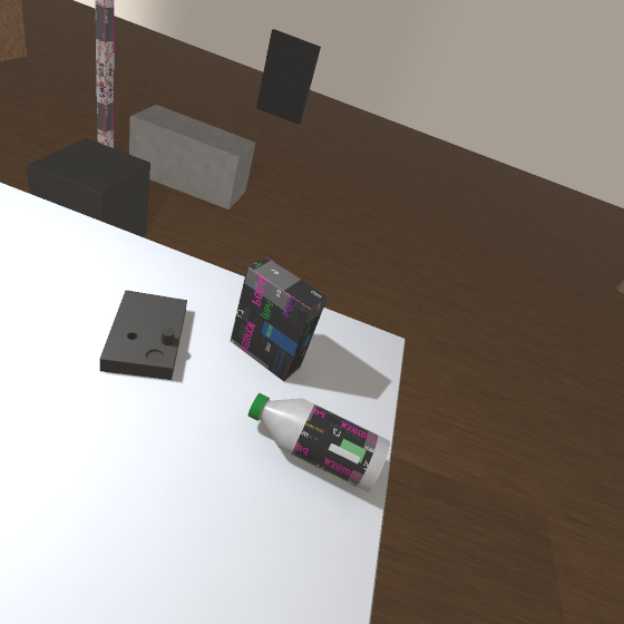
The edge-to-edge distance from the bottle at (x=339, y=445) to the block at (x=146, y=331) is 109 mm.
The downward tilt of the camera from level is 38°.
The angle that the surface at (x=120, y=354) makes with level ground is 1°.
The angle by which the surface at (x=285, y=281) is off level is 0°.
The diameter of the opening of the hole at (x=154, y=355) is 22 mm.
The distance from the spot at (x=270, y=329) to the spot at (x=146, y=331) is 159 mm.
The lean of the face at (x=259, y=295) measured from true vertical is 0°.
